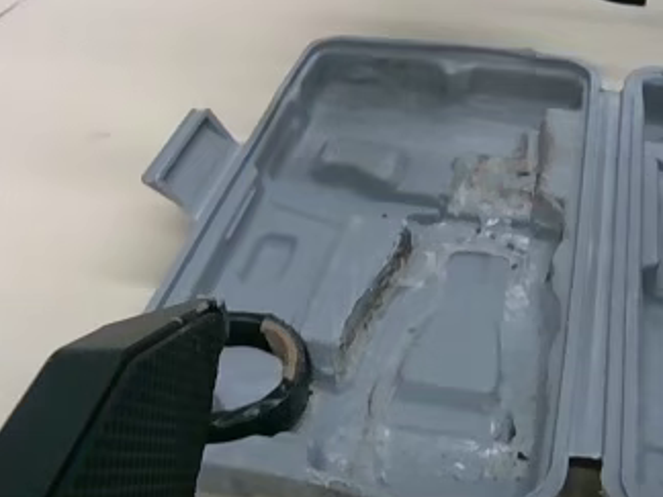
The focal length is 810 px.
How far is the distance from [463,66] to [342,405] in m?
0.160

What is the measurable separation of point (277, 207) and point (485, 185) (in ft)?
0.236

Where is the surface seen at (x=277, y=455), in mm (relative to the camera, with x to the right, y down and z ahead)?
(-13, 50, 197)

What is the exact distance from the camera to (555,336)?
0.221 m

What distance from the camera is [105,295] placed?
26.9cm

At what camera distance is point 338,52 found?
13.03 inches

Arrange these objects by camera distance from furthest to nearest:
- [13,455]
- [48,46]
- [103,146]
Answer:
[48,46], [103,146], [13,455]

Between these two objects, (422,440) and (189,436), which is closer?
(189,436)

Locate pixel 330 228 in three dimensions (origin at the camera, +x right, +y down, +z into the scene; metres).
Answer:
(0.000, -0.007, 0.267)

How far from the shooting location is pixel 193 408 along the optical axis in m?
0.092

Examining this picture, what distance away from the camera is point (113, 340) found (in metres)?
0.081

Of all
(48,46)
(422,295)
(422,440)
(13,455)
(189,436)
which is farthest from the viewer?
(48,46)

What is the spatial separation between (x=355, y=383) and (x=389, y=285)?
38 millimetres

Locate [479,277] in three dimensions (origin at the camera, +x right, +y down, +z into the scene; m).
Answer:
(0.046, 0.009, 0.246)

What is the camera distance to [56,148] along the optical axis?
0.334 meters

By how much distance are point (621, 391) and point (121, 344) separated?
0.492 feet

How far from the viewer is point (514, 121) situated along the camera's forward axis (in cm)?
30.2

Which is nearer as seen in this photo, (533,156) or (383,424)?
(383,424)

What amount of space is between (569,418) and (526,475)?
0.018 metres

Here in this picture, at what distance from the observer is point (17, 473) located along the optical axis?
65 millimetres

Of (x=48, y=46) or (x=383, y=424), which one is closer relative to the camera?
(x=383, y=424)

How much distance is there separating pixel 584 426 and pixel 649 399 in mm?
25

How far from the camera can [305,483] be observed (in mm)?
186
